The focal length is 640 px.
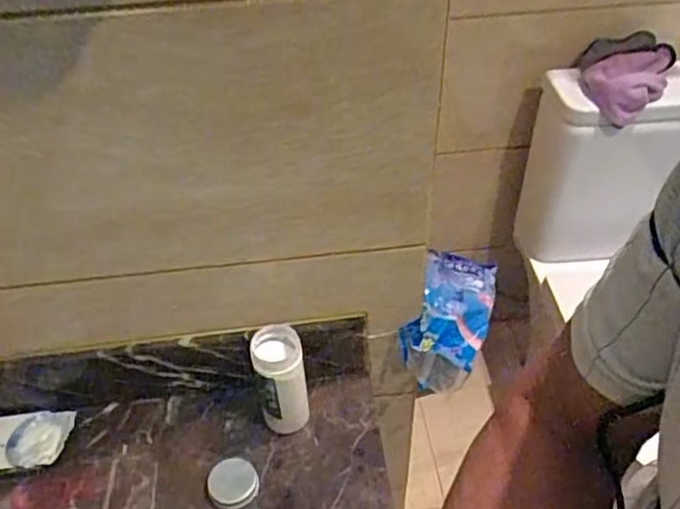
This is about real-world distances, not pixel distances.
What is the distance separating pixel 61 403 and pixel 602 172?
1.108m

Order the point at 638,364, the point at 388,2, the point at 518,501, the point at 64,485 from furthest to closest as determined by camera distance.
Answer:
the point at 64,485 → the point at 388,2 → the point at 518,501 → the point at 638,364

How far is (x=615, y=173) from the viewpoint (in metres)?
1.367

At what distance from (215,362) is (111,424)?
0.159 m

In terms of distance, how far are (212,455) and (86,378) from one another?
0.189m

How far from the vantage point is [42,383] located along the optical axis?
816 mm

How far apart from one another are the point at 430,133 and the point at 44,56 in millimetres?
368

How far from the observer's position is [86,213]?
0.663m

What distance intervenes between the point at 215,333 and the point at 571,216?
0.891 m

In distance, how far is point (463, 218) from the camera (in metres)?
1.562

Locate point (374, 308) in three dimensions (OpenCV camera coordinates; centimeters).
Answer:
(4.4, 6.8, 80.9)

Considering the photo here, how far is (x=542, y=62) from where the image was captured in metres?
1.280

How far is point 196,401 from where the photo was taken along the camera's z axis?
2.778 ft

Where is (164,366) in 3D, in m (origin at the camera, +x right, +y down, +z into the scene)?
(-0.223, 0.142, 0.818)

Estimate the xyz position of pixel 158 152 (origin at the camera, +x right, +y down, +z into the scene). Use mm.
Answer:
(-175, -98, 623)

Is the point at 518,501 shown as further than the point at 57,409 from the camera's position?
No

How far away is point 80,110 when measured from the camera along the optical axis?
581mm

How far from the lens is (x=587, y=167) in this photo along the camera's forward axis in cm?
132.2

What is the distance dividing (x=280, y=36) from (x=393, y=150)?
181 mm

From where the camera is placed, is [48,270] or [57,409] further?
[57,409]

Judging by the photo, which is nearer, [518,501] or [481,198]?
[518,501]

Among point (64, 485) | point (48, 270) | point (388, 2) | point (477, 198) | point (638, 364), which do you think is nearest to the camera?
point (638, 364)

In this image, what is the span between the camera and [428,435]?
1.505 m
